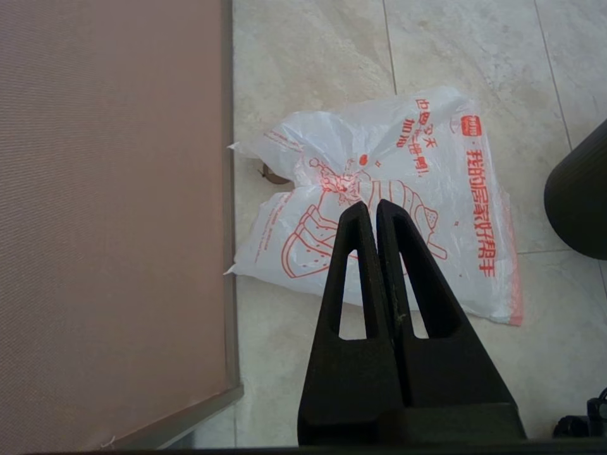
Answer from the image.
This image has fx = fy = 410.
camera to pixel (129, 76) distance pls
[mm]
434 mm.
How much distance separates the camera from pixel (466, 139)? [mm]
683 mm.
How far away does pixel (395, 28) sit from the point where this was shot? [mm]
846 mm.
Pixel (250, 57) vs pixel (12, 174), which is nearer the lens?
Pixel (12, 174).
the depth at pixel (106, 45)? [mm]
403 mm.
